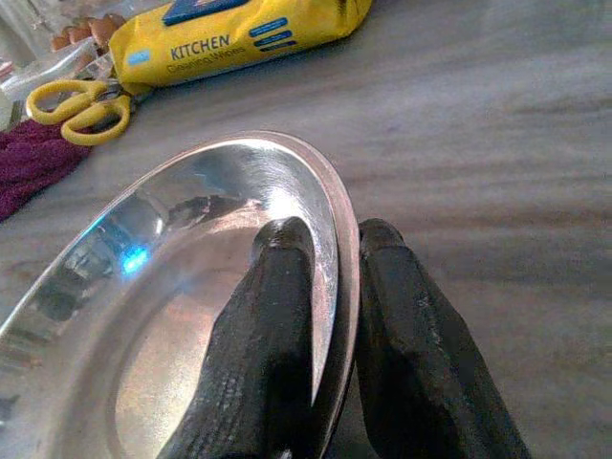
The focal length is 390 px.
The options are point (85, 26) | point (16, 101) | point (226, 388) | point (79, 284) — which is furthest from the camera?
point (85, 26)

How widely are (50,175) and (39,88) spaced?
0.080 m

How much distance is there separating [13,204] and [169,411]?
0.251m

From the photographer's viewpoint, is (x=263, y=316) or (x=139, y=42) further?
(x=139, y=42)

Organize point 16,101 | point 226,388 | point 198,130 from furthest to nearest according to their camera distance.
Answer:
1. point 16,101
2. point 198,130
3. point 226,388

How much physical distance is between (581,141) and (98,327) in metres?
0.205

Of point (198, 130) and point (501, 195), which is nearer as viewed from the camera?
point (501, 195)

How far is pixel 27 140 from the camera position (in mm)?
302

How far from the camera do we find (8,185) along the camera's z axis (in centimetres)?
29.1

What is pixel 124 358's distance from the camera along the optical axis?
159 millimetres

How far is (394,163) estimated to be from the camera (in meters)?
0.161

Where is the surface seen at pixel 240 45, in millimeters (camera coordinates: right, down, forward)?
(-51, -135, 296)

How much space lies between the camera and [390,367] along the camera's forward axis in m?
0.061

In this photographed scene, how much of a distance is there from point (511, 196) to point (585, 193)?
20mm

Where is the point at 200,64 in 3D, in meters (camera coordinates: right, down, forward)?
(-0.088, -0.131, 0.321)

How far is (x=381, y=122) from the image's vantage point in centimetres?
18.8

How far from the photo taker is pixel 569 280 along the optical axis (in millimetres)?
99

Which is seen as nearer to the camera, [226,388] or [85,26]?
[226,388]

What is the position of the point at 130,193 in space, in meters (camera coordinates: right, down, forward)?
(-0.080, -0.013, 0.176)

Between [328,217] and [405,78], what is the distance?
0.453 feet

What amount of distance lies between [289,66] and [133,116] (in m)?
0.151

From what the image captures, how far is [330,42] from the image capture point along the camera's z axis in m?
0.296

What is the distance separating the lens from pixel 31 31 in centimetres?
83.9
